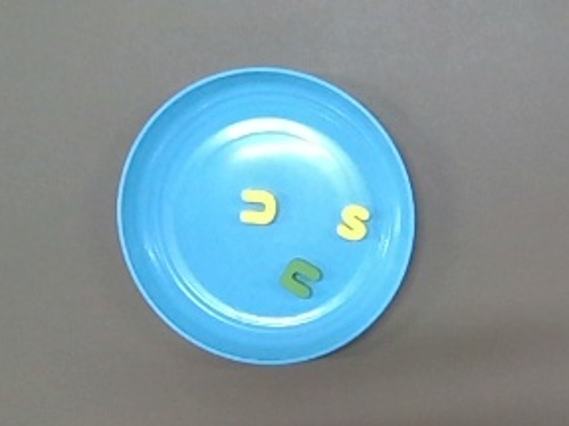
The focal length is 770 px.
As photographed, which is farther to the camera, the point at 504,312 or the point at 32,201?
the point at 32,201

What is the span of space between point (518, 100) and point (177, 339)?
291mm

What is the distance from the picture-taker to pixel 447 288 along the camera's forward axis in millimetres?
528

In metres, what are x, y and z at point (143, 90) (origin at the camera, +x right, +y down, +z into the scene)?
(-0.092, -0.081, 0.551)

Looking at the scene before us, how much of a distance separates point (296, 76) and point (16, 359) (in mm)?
286

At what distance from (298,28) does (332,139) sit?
0.251 feet

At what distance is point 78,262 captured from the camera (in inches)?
22.28

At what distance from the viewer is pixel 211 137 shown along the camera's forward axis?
0.540 meters

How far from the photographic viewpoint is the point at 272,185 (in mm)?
537

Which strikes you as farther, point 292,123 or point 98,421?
point 98,421

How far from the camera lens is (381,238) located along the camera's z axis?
524 millimetres

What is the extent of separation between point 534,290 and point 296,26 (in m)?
0.242

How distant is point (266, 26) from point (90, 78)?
124 mm

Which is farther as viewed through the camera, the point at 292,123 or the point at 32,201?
the point at 32,201

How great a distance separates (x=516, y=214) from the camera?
51.8cm

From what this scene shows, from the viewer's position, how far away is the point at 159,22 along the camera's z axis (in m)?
0.546

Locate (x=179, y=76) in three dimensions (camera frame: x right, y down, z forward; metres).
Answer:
(-0.068, -0.090, 0.546)

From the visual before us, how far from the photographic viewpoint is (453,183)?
1.717 feet

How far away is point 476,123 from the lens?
51.8cm

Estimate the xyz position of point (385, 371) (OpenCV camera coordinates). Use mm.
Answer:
(72, 113, 538)

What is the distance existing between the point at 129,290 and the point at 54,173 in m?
0.094
